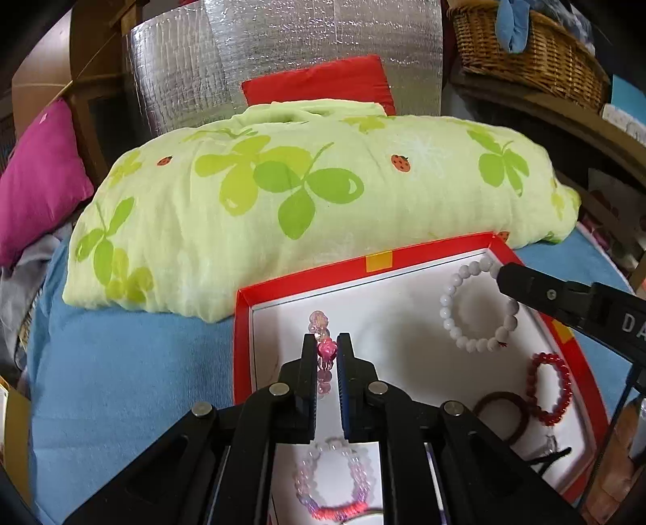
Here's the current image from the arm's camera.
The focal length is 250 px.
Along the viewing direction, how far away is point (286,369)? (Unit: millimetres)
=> 97
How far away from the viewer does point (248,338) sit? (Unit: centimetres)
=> 19
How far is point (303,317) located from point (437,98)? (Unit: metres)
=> 0.83
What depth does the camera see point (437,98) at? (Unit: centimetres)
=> 59
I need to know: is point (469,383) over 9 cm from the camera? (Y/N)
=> Y
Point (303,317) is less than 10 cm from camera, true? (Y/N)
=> N
